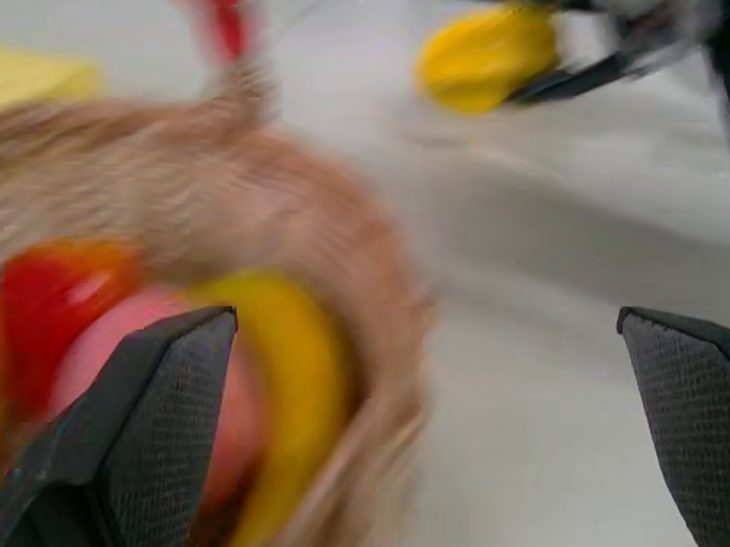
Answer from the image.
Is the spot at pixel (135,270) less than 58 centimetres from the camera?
Yes
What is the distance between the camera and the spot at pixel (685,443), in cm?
8.1
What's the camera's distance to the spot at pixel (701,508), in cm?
7.7
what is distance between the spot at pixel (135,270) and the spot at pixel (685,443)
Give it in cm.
21.3
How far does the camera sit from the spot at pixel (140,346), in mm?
77
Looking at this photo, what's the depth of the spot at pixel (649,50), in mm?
282
